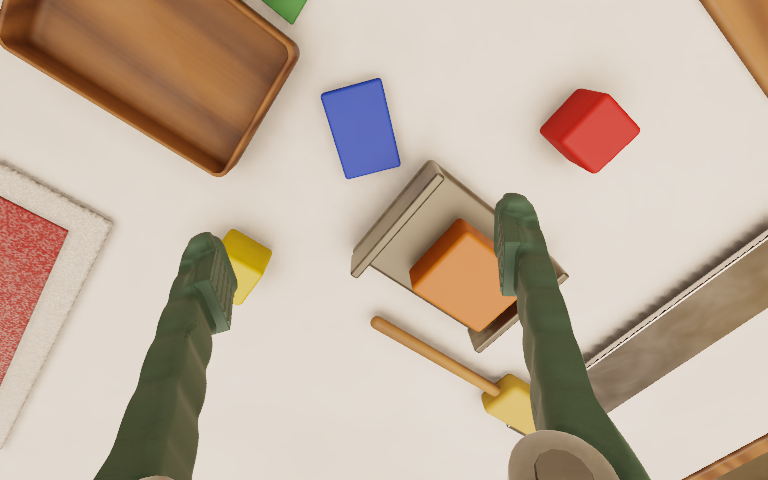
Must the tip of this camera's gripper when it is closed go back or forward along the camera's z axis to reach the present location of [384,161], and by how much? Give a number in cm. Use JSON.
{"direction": "forward", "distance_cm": 16.8}

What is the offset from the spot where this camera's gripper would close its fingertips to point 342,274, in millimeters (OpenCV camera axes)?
(-36, 38, 239)

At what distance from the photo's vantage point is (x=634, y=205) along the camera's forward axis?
1.280 feet

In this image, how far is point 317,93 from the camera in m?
0.325

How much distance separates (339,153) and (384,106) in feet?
0.192

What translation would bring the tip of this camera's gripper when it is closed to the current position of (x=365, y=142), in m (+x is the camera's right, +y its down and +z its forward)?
(-0.006, -0.090, 0.159)

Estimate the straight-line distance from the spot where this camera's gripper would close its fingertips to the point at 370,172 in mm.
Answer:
184

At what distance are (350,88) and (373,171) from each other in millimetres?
76

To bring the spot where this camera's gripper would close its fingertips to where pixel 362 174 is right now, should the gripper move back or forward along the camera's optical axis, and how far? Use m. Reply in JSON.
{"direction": "forward", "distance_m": 0.173}

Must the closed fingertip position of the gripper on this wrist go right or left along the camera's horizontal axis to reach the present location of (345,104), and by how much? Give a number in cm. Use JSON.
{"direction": "left", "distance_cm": 2.3}

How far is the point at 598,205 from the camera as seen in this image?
388 mm

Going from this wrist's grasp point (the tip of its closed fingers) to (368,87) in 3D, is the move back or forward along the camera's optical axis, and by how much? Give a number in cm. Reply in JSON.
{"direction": "forward", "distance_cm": 13.7}

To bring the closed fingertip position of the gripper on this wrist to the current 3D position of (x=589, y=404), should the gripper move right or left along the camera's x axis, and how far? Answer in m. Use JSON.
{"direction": "right", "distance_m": 0.054}

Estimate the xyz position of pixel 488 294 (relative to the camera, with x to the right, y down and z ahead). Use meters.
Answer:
(0.105, 0.055, 0.367)

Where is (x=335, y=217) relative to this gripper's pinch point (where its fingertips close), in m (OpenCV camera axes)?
(-0.040, -0.024, 0.206)

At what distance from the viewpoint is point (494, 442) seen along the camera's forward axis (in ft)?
1.881

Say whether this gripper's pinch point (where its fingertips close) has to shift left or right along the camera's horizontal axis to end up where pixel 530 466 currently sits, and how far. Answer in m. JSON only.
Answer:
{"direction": "right", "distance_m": 0.036}

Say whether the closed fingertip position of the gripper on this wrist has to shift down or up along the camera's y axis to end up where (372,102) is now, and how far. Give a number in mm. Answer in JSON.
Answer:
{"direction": "up", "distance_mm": 121}

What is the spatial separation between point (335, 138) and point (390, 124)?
0.051 meters

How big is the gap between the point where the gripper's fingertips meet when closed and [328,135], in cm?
19.8
